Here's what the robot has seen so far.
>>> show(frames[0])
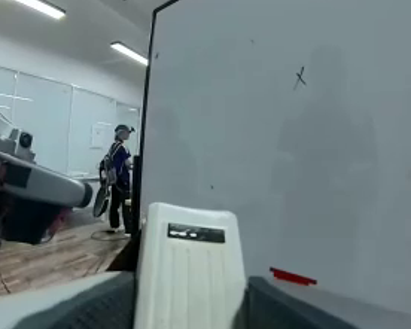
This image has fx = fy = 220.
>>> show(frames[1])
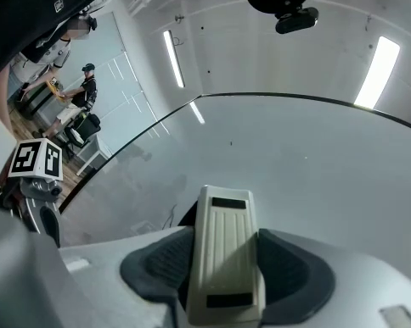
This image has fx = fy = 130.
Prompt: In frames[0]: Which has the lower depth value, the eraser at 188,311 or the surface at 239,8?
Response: The eraser at 188,311

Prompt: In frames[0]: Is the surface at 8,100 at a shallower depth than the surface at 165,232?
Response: No

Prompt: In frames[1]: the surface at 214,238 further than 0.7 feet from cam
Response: No

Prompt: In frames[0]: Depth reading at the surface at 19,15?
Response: 9.0 feet

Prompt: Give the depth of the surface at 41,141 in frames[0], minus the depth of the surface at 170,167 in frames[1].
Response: 10.6 feet

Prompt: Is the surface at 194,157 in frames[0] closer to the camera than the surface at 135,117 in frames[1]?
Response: Yes

